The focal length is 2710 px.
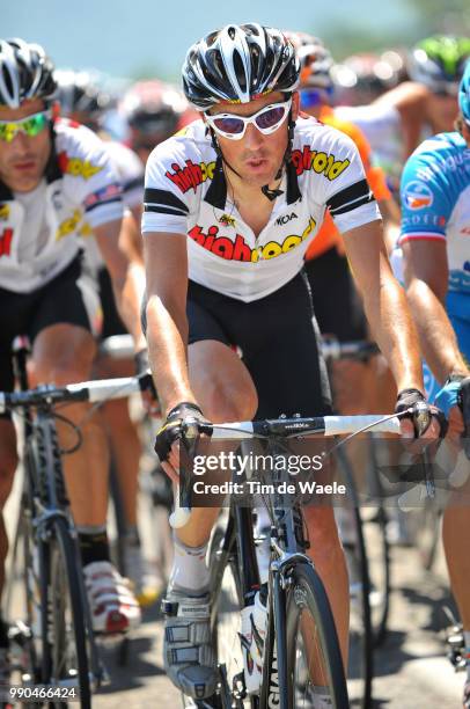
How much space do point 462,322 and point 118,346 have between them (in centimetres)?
280

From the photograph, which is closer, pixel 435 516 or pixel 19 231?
pixel 19 231

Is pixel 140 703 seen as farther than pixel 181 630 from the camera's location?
Yes

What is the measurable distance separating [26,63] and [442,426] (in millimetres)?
4069

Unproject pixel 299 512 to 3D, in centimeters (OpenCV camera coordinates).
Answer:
(19, 48, 822)

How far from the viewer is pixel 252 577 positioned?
902 cm

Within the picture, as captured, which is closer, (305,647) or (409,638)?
(305,647)

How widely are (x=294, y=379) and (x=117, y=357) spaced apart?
227 inches

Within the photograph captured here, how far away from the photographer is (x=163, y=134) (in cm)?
1733

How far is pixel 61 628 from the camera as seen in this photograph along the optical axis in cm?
1052

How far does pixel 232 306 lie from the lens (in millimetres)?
9773

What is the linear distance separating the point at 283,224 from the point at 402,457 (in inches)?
56.9

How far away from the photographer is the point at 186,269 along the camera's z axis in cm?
870

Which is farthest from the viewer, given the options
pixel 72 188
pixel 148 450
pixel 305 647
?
pixel 148 450

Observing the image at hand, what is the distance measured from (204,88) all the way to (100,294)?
299 inches

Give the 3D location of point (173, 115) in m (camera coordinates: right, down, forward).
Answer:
(-0.40, -1.54, 17.48)

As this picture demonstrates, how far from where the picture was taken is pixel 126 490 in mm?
15508

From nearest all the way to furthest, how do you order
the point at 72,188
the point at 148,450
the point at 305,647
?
the point at 305,647 < the point at 72,188 < the point at 148,450

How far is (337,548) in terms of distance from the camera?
29.4 feet

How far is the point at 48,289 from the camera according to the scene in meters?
11.9

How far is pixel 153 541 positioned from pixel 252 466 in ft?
31.8

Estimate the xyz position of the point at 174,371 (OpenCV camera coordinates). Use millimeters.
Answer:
(-182, 50, 8109)

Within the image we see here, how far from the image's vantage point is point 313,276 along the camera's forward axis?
1461 cm
